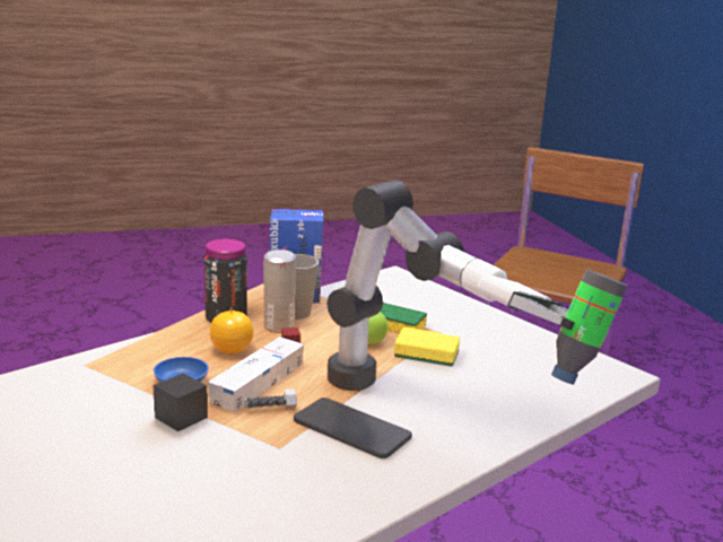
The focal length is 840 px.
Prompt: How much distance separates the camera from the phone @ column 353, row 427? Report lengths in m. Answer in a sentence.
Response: Along the camera's viewing axis, the phone @ column 353, row 427 is 1.14 meters out.

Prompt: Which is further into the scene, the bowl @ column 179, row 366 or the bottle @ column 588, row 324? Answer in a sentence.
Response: Measured from the camera, the farther of the bowl @ column 179, row 366 and the bottle @ column 588, row 324 is the bowl.

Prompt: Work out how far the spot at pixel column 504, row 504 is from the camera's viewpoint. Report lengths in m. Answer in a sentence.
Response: From where the picture was taken, the spot at pixel column 504, row 504 is about 2.47 meters away.

